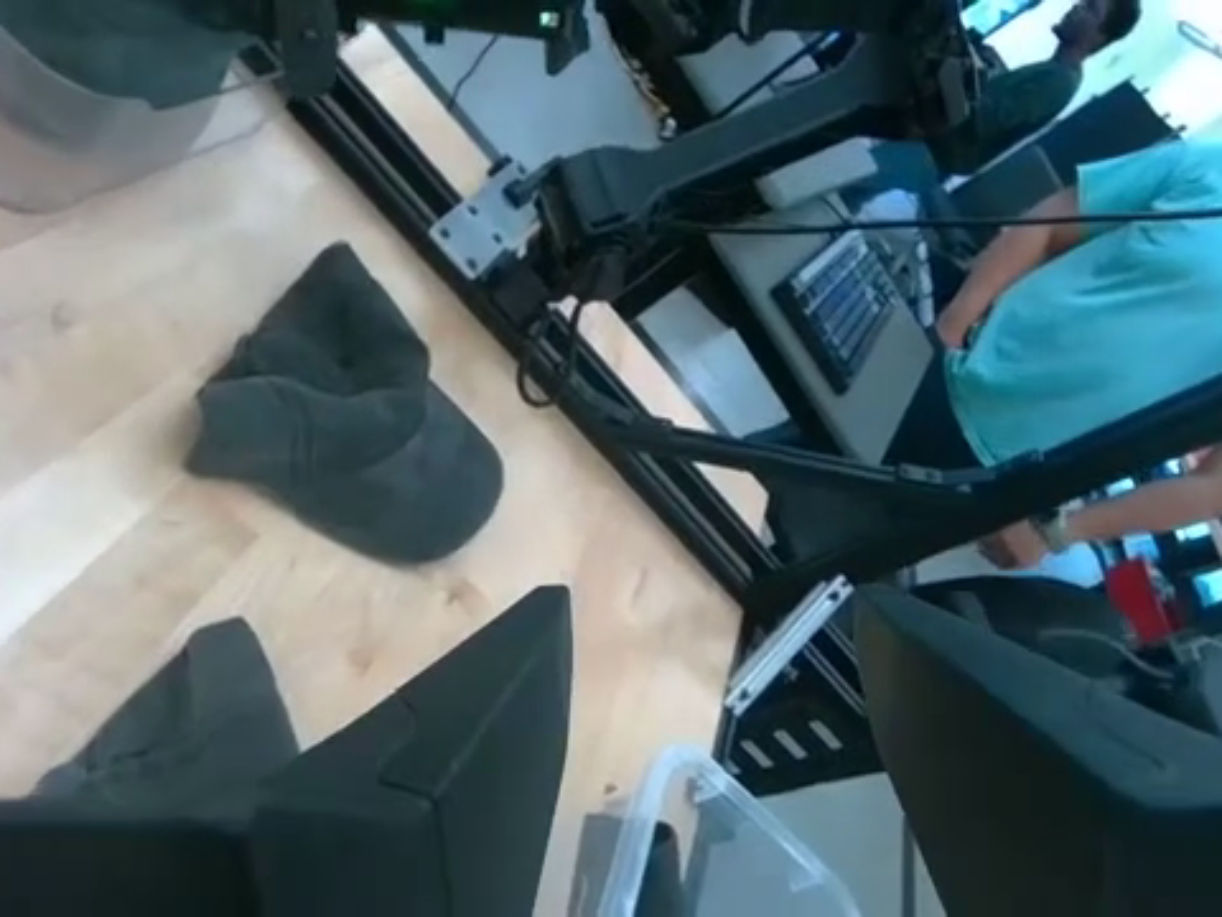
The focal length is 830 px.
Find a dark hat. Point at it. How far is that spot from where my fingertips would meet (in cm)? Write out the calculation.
Where the fingertips would meet: pixel (704, 611), depth ≈ 11.0 cm
Dark hat: pixel (334, 429), depth ≈ 44.7 cm
Ahead = object depth − fingertip depth = 44.7 − 11.0 = 33.7 cm
Right of the fingertips ≈ -16.9 cm
Down from the fingertips ≈ -4.0 cm
Total distance = √(ahead² + right² + down²) = √(33.7² + (-16.9)² + (-4.0)²) = 37.9 cm
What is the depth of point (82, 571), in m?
0.371
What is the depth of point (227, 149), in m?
0.544
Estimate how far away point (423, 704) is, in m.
0.073
